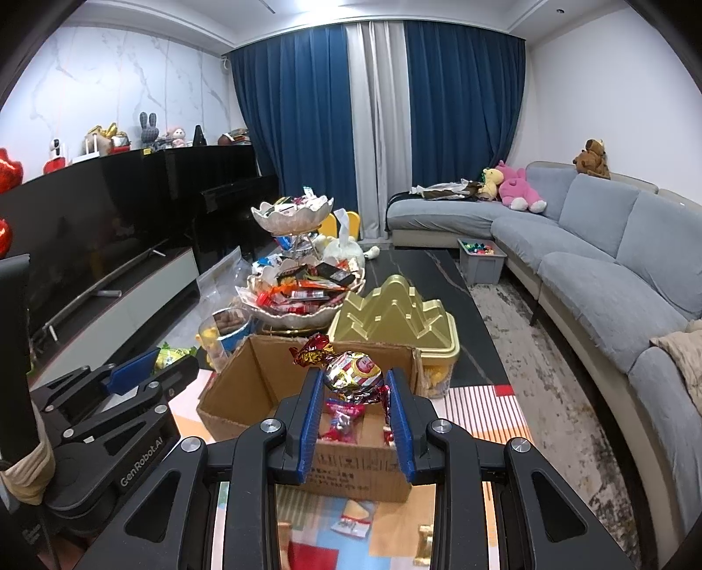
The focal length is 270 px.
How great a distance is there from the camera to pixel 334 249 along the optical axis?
0.84 metres

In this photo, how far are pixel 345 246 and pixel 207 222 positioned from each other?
4.425ft

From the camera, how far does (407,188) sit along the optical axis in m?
2.42

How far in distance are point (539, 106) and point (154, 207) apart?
3.49 meters

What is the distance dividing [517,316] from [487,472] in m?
1.46

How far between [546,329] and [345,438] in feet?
4.18

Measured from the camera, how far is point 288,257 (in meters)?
0.86

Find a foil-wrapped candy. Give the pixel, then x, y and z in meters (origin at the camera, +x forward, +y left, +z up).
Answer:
(351, 373), at (0.114, 0.002, -0.031)

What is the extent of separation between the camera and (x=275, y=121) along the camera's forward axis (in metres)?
2.14

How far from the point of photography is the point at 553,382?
2.773ft

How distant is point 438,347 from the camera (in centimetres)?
38.0

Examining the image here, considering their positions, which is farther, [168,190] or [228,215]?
[228,215]

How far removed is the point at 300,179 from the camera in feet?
7.87

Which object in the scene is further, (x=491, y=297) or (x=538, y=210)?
(x=538, y=210)

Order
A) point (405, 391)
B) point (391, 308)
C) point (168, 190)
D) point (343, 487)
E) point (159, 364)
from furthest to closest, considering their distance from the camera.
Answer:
1. point (168, 190)
2. point (391, 308)
3. point (343, 487)
4. point (159, 364)
5. point (405, 391)

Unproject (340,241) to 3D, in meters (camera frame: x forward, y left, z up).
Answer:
(0.833, 0.047, 0.189)

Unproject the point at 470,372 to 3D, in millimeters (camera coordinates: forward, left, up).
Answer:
(469, -217, -133)

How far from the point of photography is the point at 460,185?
2.02 metres
